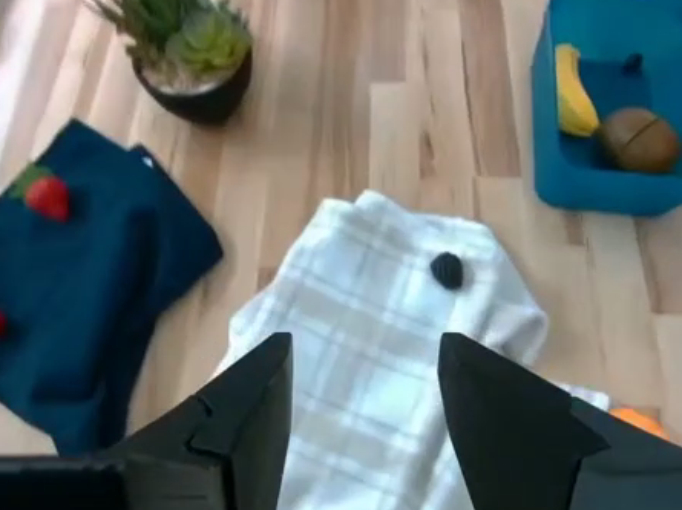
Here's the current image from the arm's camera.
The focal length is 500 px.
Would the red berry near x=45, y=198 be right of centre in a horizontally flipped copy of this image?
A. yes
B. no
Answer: A
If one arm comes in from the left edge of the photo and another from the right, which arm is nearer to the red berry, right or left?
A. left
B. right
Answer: A
